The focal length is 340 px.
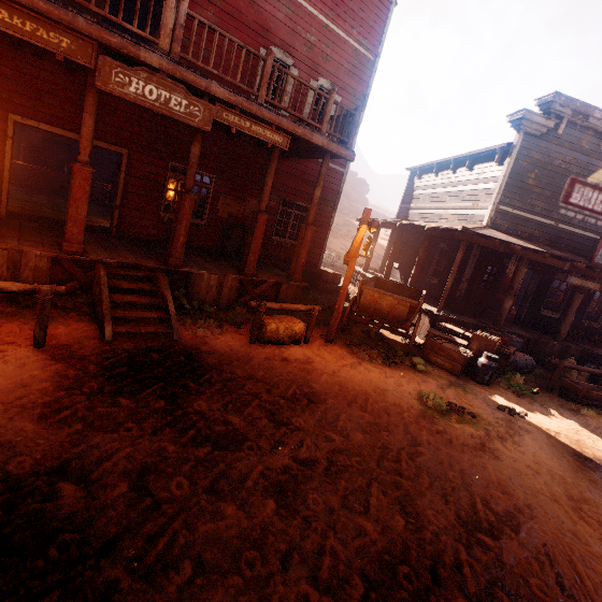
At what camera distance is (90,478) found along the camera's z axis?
314 cm

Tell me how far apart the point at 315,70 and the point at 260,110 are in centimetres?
548

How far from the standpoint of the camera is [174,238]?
25.0 feet

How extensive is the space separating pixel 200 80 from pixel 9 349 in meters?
5.59

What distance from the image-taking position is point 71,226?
20.9 feet

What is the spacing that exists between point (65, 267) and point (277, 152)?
17.7 ft

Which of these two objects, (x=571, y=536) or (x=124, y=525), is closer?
(x=124, y=525)

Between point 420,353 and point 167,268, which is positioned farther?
point 420,353

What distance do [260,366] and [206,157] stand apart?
6939 mm

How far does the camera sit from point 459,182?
48.7ft

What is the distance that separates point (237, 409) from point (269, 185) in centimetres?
585

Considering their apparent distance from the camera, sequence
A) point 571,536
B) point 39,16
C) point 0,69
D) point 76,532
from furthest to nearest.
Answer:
point 0,69
point 39,16
point 571,536
point 76,532

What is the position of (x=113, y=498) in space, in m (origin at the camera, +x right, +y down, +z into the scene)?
(-1.65, 1.73, 3.03)

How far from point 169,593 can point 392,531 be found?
7.14 feet

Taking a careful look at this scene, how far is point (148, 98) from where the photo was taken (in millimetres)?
5996

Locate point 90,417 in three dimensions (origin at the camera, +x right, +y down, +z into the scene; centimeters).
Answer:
(-240, 132, 390)

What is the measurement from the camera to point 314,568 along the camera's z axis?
295 centimetres

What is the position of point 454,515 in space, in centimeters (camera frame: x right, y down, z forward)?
(174, 244, 403)

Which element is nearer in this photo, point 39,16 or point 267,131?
point 39,16

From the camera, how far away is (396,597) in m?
2.91

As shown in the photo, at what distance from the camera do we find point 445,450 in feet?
17.4

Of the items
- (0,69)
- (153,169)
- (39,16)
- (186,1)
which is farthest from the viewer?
(153,169)

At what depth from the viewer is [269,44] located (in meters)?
10.1
